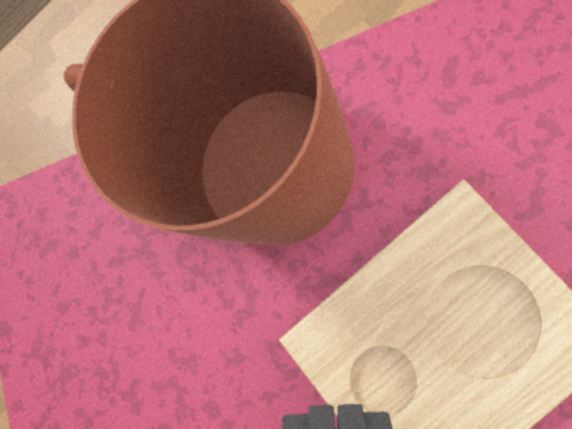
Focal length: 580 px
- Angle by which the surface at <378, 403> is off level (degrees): 0
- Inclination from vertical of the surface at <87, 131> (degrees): 2
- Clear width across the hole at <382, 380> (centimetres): 3.1
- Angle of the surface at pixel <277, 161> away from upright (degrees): 90
